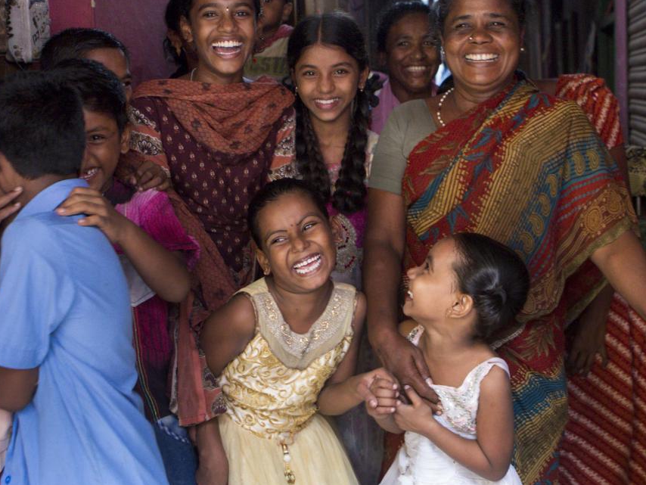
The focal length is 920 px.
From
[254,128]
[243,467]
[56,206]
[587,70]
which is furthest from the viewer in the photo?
[587,70]

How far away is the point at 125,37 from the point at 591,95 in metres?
1.67

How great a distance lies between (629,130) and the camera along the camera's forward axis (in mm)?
7524

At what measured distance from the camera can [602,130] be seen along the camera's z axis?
279 cm

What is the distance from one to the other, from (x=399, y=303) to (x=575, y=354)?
2.35ft

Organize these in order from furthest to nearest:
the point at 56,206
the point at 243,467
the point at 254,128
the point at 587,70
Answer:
the point at 587,70, the point at 254,128, the point at 243,467, the point at 56,206

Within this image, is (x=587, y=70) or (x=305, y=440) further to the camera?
(x=587, y=70)

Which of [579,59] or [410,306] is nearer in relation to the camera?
[410,306]

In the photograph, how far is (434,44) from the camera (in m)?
3.55

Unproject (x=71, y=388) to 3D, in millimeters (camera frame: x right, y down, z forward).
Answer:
(-477, 277, 1741)

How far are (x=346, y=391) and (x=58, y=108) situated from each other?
92 cm

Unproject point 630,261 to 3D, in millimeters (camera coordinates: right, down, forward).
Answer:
(728, 45, 2160)

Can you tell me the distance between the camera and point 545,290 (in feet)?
7.49

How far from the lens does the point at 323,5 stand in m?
6.78

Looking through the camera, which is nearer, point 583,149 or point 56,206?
point 56,206

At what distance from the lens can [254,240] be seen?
231cm

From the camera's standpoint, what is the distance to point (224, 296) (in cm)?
252

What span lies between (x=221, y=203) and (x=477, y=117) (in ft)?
2.48

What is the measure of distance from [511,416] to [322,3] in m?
5.20

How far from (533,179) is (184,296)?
0.90 meters

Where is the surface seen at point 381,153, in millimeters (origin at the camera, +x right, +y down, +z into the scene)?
(158, -240, 2477)

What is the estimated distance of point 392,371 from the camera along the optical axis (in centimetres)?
207

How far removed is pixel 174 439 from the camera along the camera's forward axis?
2268 millimetres
